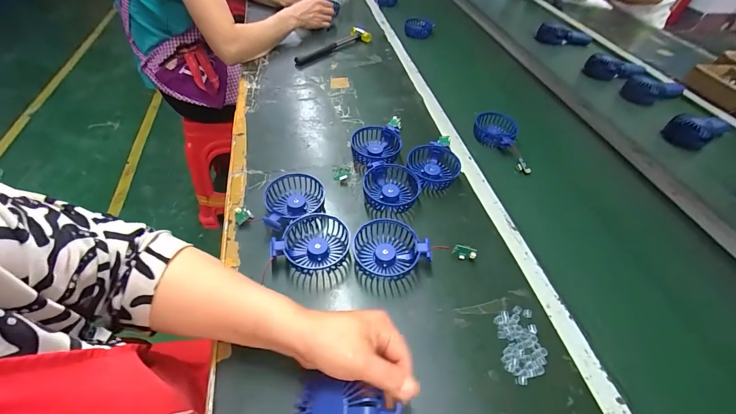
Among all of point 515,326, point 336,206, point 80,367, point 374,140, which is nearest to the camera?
point 80,367

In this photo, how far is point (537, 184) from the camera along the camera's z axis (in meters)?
0.848

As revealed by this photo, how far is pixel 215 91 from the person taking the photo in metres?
0.825

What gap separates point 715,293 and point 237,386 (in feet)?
2.633

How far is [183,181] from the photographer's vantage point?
4.834 ft

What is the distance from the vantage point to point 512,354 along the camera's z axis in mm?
370

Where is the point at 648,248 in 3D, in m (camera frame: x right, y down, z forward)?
(0.566, 0.084, 0.650)

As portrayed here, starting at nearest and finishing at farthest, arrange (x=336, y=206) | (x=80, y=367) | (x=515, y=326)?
(x=80, y=367) → (x=515, y=326) → (x=336, y=206)

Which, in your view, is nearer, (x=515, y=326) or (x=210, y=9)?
(x=515, y=326)

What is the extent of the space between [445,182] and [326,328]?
326 millimetres

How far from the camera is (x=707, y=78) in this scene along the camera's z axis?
33.56 inches

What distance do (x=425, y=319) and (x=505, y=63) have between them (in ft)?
3.232

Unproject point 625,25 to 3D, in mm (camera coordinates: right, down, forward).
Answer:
(1007, -709, 1260)

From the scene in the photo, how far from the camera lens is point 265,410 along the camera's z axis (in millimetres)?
332

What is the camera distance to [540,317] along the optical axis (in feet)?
1.317

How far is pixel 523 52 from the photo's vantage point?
39.47 inches

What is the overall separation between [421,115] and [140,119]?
148.6cm

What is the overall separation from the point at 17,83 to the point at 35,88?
59 millimetres

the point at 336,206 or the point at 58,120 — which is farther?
the point at 58,120

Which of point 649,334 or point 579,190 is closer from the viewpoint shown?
point 649,334

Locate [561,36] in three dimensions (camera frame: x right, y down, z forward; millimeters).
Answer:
(613, -538, 1017)

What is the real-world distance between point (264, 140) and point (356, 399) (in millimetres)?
461

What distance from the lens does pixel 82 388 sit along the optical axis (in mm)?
220
